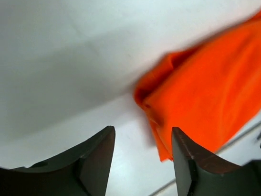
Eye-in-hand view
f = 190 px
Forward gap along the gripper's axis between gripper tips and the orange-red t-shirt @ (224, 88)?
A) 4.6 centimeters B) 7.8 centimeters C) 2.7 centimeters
B)
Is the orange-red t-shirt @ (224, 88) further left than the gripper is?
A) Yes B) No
B)
